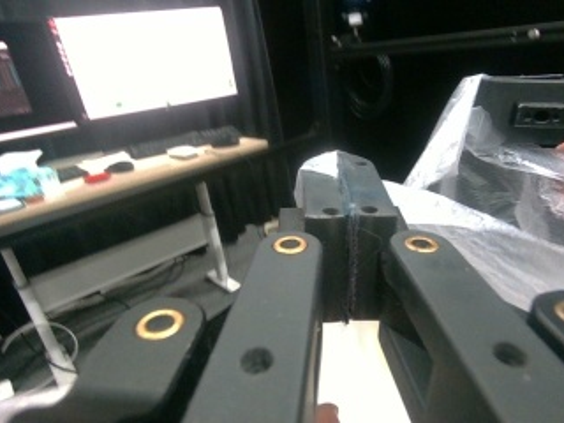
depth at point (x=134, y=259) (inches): 66.5
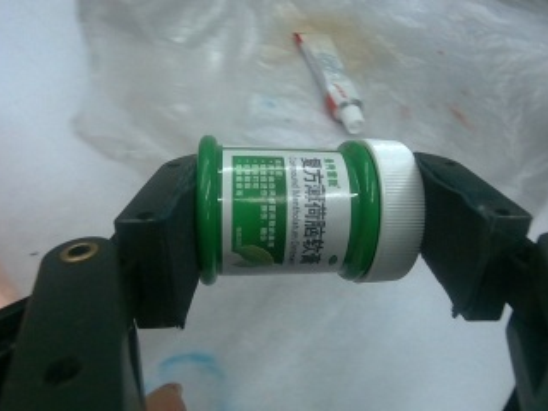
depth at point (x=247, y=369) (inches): 7.0
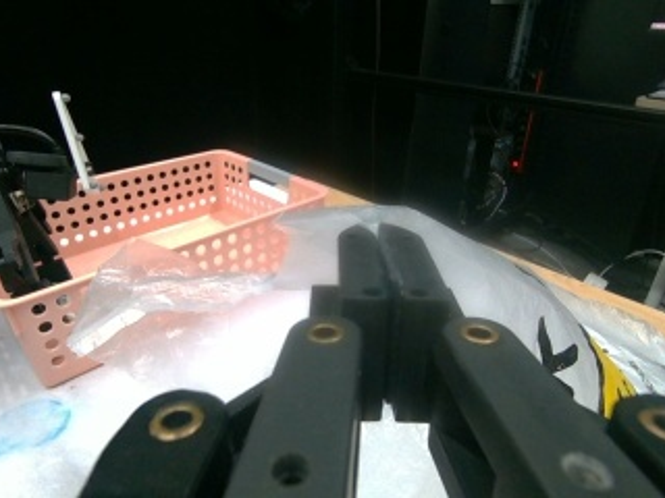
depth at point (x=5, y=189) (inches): 12.5
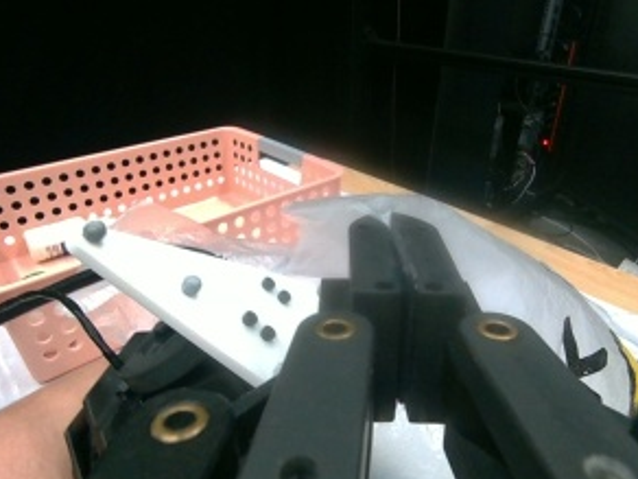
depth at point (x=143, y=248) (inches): 5.6
